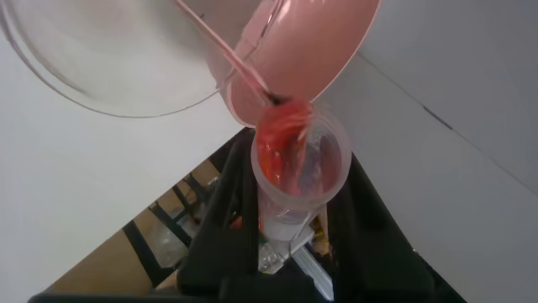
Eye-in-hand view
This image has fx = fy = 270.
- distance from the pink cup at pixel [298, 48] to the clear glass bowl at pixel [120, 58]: 158 mm
